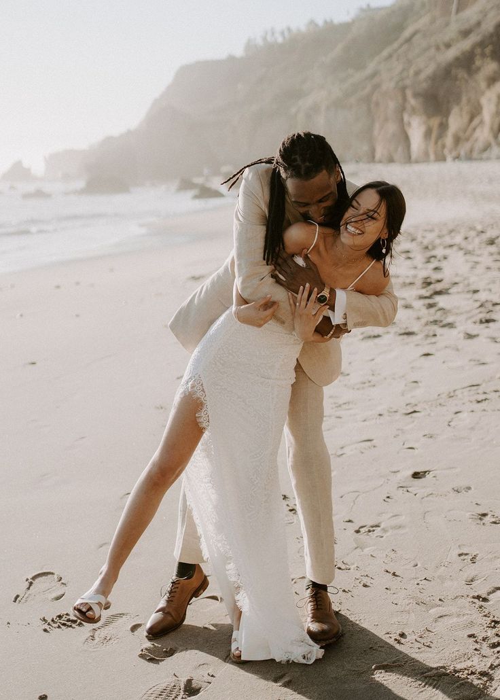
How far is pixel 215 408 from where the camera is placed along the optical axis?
6.97 feet

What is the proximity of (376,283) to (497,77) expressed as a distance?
38.2 metres

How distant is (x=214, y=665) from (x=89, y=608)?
0.48 meters

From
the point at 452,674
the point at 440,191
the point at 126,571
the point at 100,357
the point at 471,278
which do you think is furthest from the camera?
the point at 440,191

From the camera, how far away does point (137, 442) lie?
3.95m

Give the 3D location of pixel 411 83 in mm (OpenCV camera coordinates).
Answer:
(11568, -19118, 44094)

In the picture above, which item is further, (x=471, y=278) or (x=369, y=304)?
(x=471, y=278)

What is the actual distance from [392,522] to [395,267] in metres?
5.76

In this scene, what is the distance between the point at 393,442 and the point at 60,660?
83.9 inches

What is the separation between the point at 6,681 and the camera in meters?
2.07

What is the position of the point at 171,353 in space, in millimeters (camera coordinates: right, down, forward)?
(-730, 35, 5723)

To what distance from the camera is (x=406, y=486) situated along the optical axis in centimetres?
309

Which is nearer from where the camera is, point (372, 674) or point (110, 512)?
point (372, 674)

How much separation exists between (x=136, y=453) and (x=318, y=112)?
67.0m

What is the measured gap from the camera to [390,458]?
11.1 feet

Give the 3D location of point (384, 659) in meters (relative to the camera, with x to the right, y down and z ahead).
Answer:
(0.46, 1.05, 2.10)

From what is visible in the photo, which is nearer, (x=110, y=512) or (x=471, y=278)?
(x=110, y=512)

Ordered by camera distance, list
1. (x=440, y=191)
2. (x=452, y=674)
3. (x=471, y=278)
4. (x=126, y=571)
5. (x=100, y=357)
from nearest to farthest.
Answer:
(x=452, y=674) < (x=126, y=571) < (x=100, y=357) < (x=471, y=278) < (x=440, y=191)

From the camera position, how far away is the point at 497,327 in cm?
520

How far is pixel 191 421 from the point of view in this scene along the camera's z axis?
2137mm

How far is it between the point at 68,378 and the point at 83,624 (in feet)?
10.4

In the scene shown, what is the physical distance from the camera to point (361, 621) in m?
2.30

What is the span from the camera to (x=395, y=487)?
3.10 meters
